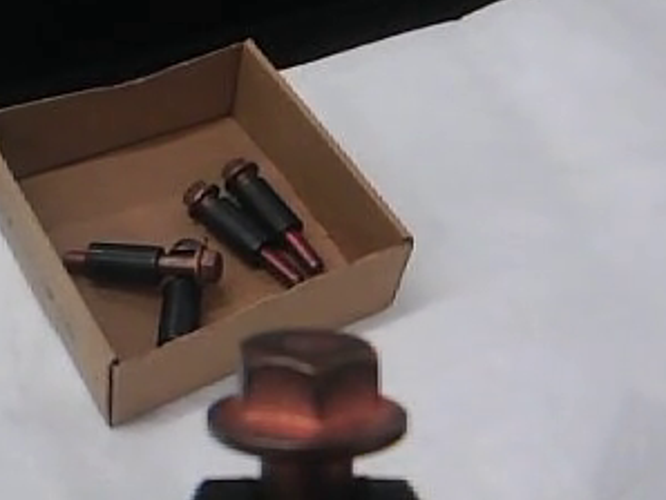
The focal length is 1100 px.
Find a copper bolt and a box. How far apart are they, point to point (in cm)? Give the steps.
Copper bolt: pixel (309, 409), depth ≈ 10.5 cm
Box: pixel (97, 164), depth ≈ 56.0 cm
Difference in the image plane ≈ 12.0 cm
Depth difference = 56.0 - 10.5 = 45.5 cm
Straight-line distance = √(difference in the image plane² + depth difference²) = √(12.0² + 45.5²) = 47.1 cm
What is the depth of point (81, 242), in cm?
52.8
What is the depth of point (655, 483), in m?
0.487
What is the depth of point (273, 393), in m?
0.107
